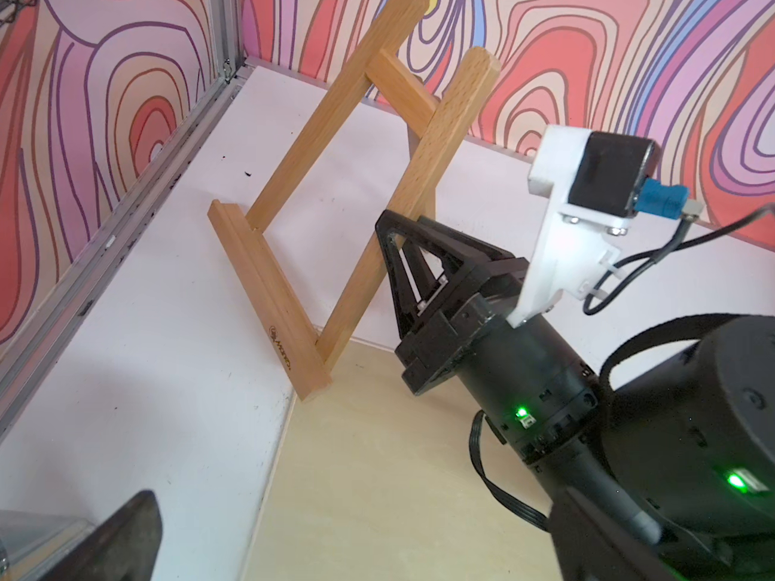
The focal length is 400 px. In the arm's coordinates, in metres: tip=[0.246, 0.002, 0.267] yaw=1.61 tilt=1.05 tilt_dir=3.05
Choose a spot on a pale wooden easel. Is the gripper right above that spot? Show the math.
Pale wooden easel: at (438, 122)
Going straight down, the gripper lands at: (284, 547)
Offset right in the picture ≈ 0.063 m
Offset up in the picture ≈ 0.206 m
Picture right, in the arm's axes = (cos(yaw), sin(yaw)) = (cos(1.61), sin(1.61)) = (-0.039, 0.999)
Picture up, in the arm's axes = (-sin(yaw), cos(yaw)) = (-0.999, -0.039)
Move = offset right × picture right + offset up × picture up = 0.063 × (-0.039, 0.999) + 0.206 × (-0.999, -0.039) = (-0.208, 0.055) m
New position = tip + move = (0.246, 0.002) + (-0.208, 0.055) = (0.038, 0.057) m
Distance to move = √((-0.208)² + 0.055²) = 0.215 m
Lined up (within 0.02 m)? 0.215 ≥ 0.02, so no
